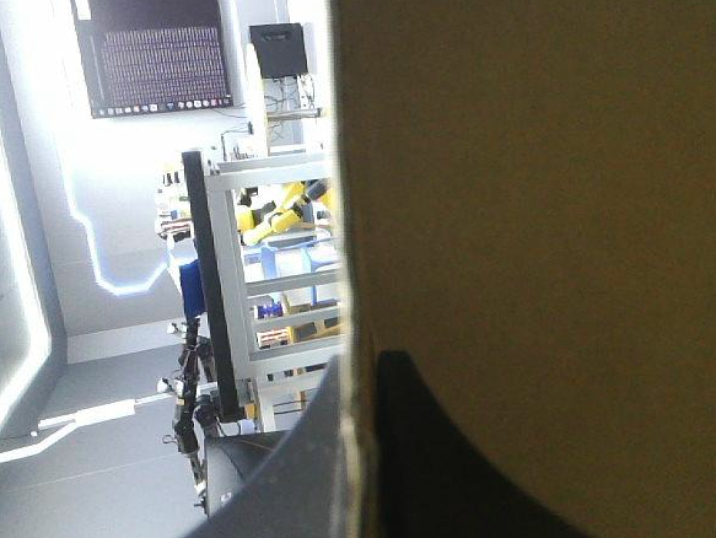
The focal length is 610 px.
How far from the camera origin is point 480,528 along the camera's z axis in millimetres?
64

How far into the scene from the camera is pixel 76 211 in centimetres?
463.7

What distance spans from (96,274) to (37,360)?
0.74m

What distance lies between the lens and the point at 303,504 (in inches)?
2.77

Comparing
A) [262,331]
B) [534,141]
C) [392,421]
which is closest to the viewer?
[392,421]

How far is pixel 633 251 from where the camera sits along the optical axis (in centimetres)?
14.2

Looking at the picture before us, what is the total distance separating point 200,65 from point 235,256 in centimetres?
348.6

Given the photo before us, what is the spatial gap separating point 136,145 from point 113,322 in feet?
4.71

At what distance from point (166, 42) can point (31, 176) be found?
54.79 inches

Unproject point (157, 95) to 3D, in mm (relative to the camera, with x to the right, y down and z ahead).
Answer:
(-1505, -1312, 4556)

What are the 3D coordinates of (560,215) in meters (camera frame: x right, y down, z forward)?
(0.047, -0.012, 0.139)

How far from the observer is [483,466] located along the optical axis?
0.08 m

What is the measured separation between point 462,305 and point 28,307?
5014 millimetres

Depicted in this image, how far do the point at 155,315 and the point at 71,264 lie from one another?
0.74 m

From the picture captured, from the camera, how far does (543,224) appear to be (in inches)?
5.48

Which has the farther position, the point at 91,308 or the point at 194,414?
the point at 91,308

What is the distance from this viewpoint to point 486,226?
0.14 m

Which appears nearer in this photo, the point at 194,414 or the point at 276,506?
the point at 276,506

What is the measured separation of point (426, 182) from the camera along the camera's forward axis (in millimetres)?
136

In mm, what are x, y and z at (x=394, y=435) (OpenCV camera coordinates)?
(5, 23, 87)

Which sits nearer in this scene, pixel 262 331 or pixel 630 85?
pixel 630 85

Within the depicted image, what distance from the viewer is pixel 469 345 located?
14.2 cm

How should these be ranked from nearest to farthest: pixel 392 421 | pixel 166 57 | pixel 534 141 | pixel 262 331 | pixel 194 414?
1. pixel 392 421
2. pixel 534 141
3. pixel 194 414
4. pixel 262 331
5. pixel 166 57
